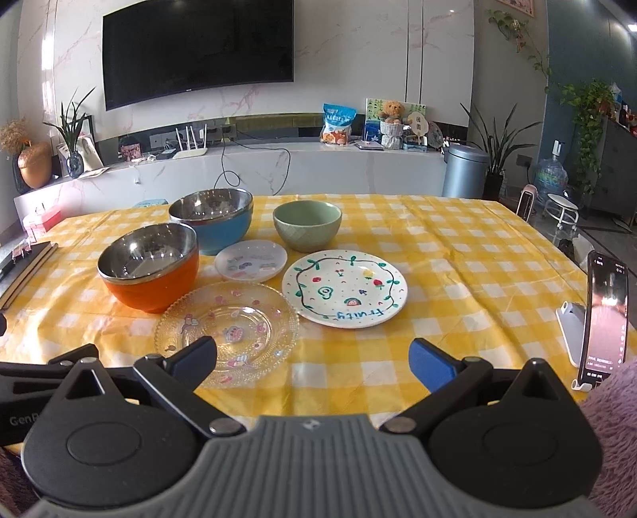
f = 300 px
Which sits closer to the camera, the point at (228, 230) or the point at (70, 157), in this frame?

the point at (228, 230)

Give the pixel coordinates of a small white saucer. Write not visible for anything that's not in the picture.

(251, 261)

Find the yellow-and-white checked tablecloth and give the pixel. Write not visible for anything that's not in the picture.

(458, 255)

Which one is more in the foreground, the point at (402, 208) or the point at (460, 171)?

the point at (402, 208)

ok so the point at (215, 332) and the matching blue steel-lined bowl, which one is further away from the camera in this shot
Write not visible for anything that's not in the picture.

the matching blue steel-lined bowl

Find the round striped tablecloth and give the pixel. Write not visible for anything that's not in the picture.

not visible

